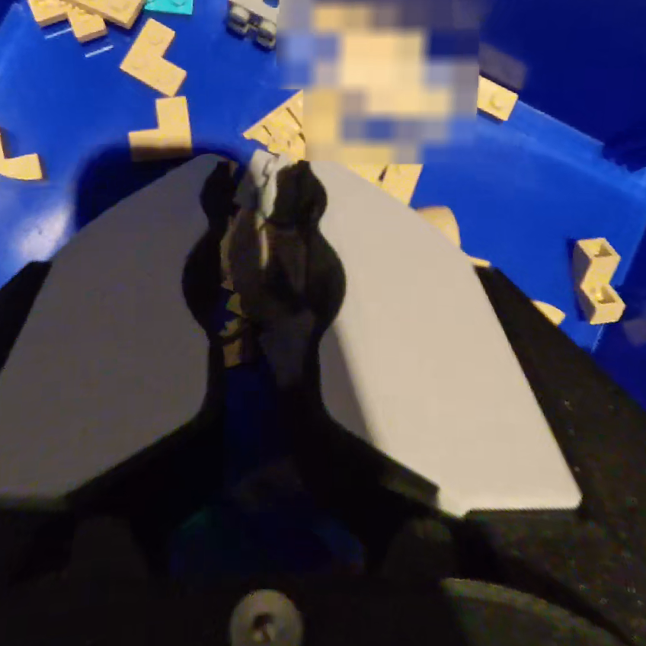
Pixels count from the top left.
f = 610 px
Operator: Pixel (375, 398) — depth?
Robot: Roughly 7.8 cm.
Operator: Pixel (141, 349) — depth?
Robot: Roughly 8.0 cm.
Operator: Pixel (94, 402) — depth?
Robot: Roughly 7.4 cm.
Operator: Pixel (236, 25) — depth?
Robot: Roughly 14.6 cm.
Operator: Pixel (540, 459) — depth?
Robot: Roughly 7.4 cm.
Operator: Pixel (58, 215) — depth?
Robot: Roughly 15.2 cm.
